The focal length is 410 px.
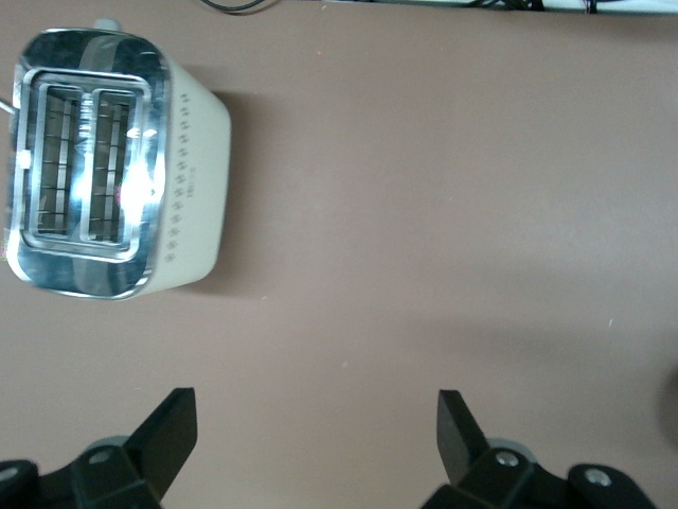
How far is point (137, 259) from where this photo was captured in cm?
38.3

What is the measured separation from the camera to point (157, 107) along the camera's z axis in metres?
0.373

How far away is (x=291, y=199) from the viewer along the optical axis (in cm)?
54.1

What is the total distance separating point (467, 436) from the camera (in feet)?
0.383

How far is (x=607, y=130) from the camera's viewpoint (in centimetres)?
50.3

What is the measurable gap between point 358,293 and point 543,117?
1.053 ft

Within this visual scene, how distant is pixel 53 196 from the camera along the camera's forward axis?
15.86 inches

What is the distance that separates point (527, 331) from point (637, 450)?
0.206 meters

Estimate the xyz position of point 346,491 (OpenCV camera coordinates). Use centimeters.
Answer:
(0.6, 31.7, 55.7)

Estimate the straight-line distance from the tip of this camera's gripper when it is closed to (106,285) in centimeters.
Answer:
31.1

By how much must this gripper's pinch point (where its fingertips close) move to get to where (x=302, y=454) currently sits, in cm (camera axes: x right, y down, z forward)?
(-4.4, 20.5, 39.5)

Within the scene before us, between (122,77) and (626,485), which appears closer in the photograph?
(626,485)

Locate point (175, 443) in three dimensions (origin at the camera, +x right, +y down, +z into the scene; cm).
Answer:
(-5.4, 6.0, 13.3)

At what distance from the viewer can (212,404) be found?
56.7 centimetres

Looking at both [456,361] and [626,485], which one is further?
[456,361]

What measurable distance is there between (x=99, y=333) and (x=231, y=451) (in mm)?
250

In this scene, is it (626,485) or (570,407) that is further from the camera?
(570,407)

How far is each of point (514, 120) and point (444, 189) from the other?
12.1 cm

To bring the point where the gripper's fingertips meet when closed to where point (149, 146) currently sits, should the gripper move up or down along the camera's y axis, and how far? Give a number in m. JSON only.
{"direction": "up", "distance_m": 0.165}

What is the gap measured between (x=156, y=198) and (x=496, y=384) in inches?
18.03

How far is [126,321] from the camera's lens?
572mm

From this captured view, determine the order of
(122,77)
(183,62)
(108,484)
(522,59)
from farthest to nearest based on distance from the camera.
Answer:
(183,62), (522,59), (122,77), (108,484)

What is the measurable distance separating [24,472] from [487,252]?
0.503 meters

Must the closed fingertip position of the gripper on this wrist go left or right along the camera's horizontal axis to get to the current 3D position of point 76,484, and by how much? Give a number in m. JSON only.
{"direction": "left", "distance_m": 0.052}

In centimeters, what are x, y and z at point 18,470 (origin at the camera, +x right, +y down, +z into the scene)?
(-7.8, 5.1, 9.8)

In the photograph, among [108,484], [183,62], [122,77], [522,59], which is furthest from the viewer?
[183,62]

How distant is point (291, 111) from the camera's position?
535 millimetres
